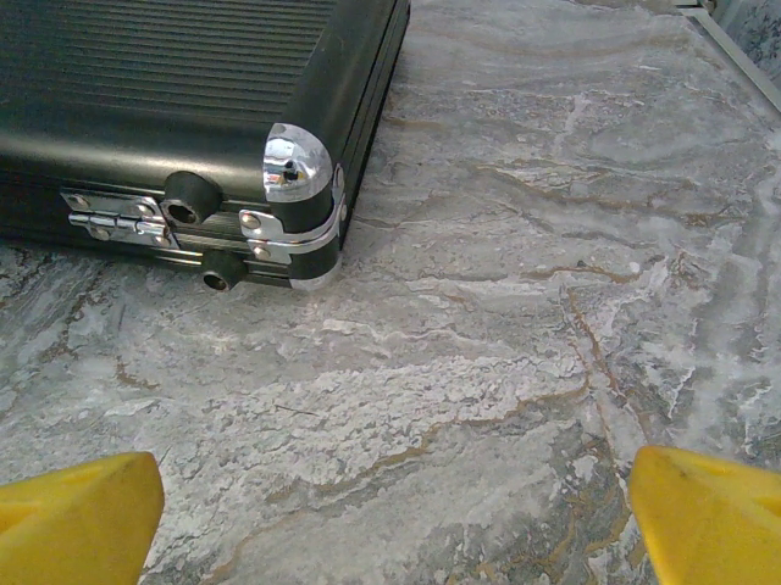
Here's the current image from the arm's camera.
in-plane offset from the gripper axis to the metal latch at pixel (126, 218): left: 8.3 cm, up: 3.0 cm
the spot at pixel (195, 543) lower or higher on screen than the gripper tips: lower
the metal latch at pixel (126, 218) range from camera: 14.7 cm
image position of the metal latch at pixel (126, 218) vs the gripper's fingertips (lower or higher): higher
